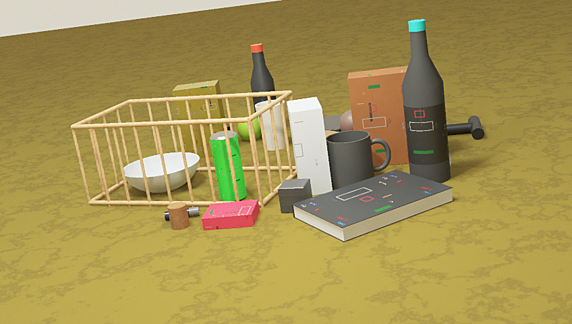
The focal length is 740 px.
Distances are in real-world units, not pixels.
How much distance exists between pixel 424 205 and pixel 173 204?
1.482ft

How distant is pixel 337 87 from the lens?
2.358 meters

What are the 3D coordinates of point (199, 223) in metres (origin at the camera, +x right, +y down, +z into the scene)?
(-0.158, 0.113, 1.358)

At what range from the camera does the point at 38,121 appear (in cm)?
251.9

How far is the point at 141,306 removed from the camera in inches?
42.03

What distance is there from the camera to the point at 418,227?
1.200 m

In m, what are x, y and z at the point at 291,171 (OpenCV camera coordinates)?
(0.012, 0.020, 1.524)

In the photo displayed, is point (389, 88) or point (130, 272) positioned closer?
point (130, 272)

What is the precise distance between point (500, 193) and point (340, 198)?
278 millimetres

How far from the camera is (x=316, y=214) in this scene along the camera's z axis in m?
1.250

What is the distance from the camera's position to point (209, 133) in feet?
5.799

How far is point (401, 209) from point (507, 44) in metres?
1.635

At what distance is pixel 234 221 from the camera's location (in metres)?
1.308

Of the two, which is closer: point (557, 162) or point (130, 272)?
point (130, 272)

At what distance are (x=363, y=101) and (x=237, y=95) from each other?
274 millimetres

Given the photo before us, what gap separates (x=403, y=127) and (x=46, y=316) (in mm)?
779

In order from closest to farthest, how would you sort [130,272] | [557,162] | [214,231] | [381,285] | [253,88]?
[381,285] → [130,272] → [214,231] → [557,162] → [253,88]

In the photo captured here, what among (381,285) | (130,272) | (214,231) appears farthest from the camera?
(214,231)

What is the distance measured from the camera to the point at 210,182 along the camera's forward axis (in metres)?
1.417

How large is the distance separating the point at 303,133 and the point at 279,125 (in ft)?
1.194

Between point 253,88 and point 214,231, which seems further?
point 253,88

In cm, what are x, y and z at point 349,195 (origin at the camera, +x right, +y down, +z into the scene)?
(11.2, 5.9, 131.6)

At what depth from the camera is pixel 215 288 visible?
1.091 metres
